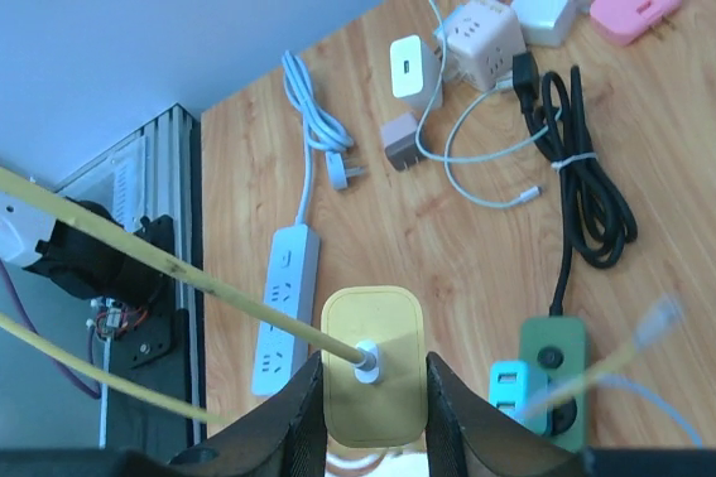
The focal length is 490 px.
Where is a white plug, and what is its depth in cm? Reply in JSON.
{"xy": [416, 63], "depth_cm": 45.8}
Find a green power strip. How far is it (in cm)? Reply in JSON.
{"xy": [553, 341], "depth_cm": 34.5}
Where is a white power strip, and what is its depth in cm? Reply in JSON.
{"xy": [280, 353], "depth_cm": 45.2}
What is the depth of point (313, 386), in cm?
11.4
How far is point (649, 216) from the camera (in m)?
0.374
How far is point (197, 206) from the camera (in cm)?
66.3
